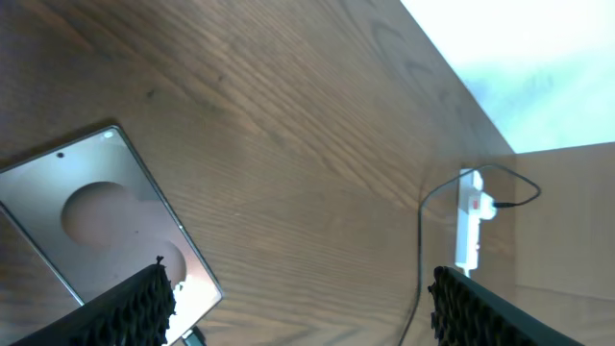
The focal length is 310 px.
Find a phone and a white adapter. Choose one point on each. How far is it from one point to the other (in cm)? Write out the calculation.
Phone: at (84, 203), depth ≈ 20.2 cm
White adapter: at (477, 210), depth ≈ 61.3 cm
Offset in the image plane ≈ 47.9 cm
Depth offset = 61.3 - 20.2 = 41.1 cm
Total distance = sqrt(offset in the image plane^2 + depth offset^2) = sqrt(47.9^2 + 41.1^2) = 63.1 cm
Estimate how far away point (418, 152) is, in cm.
55.0
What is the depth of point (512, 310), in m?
0.067
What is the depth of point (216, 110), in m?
0.283
